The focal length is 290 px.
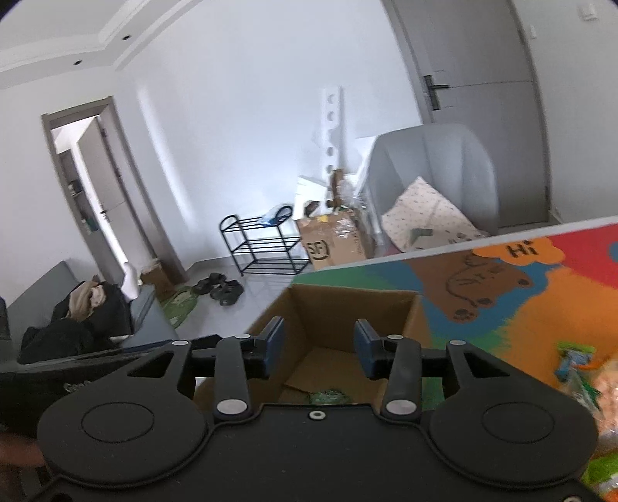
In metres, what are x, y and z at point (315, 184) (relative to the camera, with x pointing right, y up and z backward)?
(-0.012, 0.436, -1.743)

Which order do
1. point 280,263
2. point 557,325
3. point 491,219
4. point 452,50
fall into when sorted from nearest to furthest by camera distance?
1. point 557,325
2. point 491,219
3. point 452,50
4. point 280,263

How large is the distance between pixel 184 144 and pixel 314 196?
1.309 metres

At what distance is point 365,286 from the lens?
47.7 cm

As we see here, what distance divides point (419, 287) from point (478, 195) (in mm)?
670

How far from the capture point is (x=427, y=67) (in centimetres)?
141.7

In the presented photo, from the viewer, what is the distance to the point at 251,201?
2.249 m

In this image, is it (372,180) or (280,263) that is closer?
(372,180)

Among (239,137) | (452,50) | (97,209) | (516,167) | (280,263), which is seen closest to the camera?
(452,50)

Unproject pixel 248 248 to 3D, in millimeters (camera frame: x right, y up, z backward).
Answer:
(-602, 59, -2471)

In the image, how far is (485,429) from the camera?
4.4 centimetres

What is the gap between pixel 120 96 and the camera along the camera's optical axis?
1991 millimetres

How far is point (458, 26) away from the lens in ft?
3.931

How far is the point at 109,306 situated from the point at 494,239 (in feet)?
5.501

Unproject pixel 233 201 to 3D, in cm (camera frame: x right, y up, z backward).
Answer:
(-69.1, 44.3, -230.1)

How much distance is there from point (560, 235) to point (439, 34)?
5.326 ft

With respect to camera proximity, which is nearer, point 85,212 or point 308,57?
point 308,57

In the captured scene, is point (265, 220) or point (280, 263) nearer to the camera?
point (265, 220)

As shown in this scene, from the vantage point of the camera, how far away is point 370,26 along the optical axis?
4.509 ft

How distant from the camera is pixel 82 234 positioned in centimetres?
191.3

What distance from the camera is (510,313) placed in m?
0.307

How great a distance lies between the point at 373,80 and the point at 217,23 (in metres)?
1.286

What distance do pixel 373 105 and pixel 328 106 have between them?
29.1 centimetres
